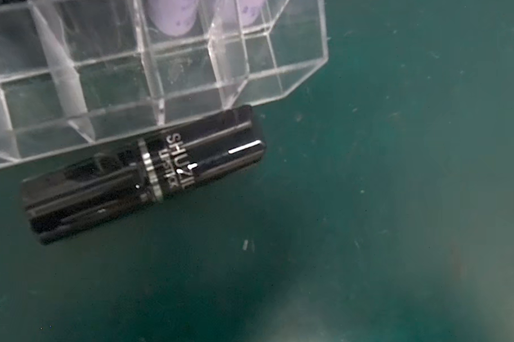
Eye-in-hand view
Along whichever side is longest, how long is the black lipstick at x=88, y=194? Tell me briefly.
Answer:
Tip to tip, the black lipstick at x=88, y=194 measures about 3.0 inches.
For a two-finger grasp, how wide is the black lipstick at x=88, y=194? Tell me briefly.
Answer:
Side to side, the width of the black lipstick at x=88, y=194 is about 0.7 inches.
